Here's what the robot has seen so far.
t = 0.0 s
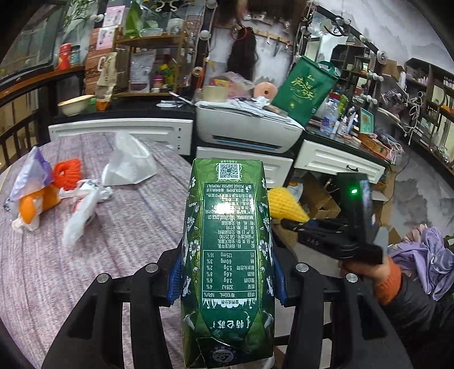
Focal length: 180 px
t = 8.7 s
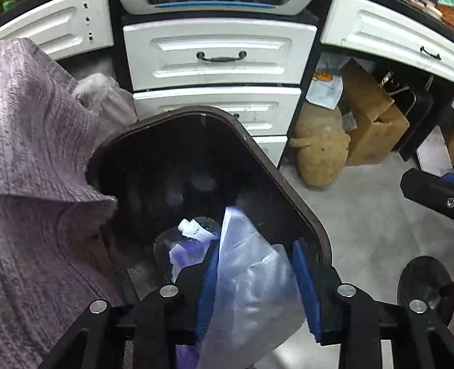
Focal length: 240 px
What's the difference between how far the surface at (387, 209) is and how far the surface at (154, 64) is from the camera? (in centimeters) I'd say 39.7 cm.
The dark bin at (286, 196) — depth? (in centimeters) Depth: 26.8 cm.
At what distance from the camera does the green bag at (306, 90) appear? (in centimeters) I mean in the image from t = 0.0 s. Approximately 63.2 cm.
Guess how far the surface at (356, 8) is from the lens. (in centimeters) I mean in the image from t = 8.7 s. Estimated at 39.0 cm.
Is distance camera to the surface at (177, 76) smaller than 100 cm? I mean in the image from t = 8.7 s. yes
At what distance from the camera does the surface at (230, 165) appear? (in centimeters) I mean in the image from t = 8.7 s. I'd say 36.9 cm.
